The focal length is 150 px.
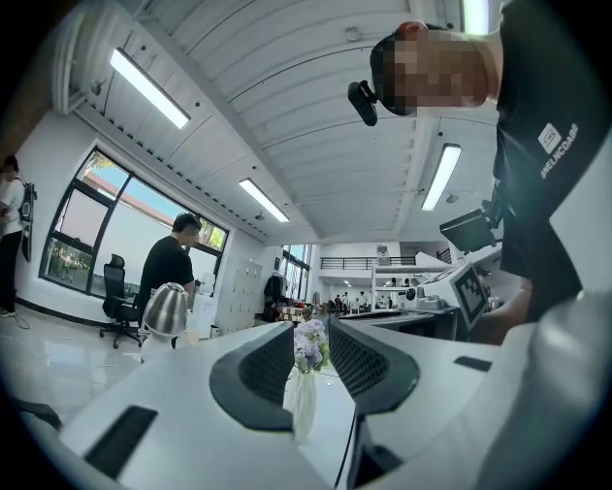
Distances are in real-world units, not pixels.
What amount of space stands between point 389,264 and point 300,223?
2.250 m

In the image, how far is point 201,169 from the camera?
2014 millimetres

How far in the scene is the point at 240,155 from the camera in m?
1.785

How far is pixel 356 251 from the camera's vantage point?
5.000 metres

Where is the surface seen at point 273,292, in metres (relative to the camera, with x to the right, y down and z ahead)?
(-1.040, 1.499, 4.413)

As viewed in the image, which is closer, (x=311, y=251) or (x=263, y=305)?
(x=263, y=305)

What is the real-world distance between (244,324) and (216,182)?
3.194m

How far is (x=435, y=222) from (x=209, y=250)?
5.263 meters

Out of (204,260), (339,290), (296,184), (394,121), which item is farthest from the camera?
(339,290)

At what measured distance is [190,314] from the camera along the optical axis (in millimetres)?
2177

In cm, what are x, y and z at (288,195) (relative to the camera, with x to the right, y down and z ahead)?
(-28.8, -81.7, 233.1)

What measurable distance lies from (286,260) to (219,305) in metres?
2.679

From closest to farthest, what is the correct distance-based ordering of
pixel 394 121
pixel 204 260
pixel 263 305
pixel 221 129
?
pixel 394 121
pixel 221 129
pixel 204 260
pixel 263 305

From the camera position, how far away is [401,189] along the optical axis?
6.551 feet

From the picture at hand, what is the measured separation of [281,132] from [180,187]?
2246 mm

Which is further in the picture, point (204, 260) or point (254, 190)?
point (204, 260)

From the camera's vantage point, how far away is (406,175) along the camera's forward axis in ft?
5.668

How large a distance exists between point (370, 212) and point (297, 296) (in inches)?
141.61

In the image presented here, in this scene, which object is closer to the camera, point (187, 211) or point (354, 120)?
point (354, 120)

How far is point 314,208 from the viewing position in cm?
289.1

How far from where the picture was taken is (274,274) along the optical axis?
15.685 feet

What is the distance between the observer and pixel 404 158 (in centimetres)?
149.6

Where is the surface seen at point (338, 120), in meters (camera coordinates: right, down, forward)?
(0.333, -1.309, 1.250)
